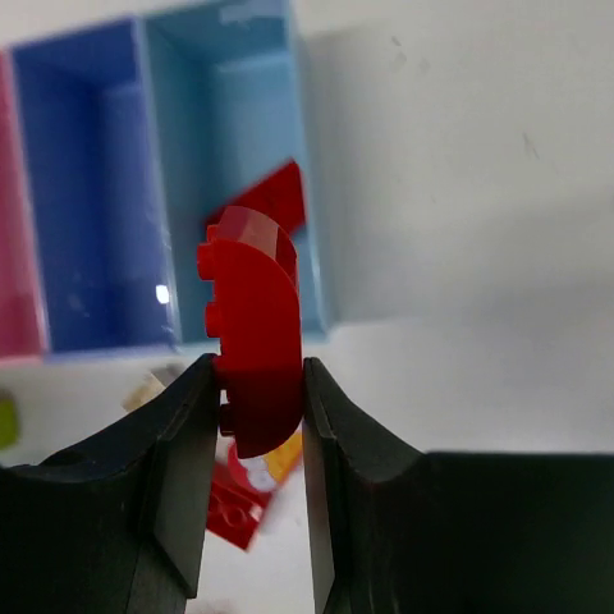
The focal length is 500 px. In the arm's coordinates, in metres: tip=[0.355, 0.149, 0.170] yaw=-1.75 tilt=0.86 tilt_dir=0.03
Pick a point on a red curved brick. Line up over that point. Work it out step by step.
Red curved brick: at (256, 307)
Going straight down, the gripper lands at: (260, 367)
Gap right in the image ≈ 0.007 m
Gap up in the image ≈ 0.019 m
Image right, in the arm's axes = (cos(yaw), sin(yaw)) = (cos(-1.75), sin(-1.75)) = (-0.178, -0.984)
Image up, in the arm's axes = (-sin(yaw), cos(yaw)) = (0.984, -0.178)
Move = gap right × image right + gap up × image up = 0.007 × (-0.178, -0.984) + 0.019 × (0.984, -0.178) = (0.017, -0.010) m
Goal = tip + move = (0.355, 0.149) + (0.017, -0.010) = (0.372, 0.139) m
Length of the move = √(0.017² + (-0.010)²) = 0.01972 m
Already lined up (within 0.02 m)? 0.01972 < 0.02, so yes
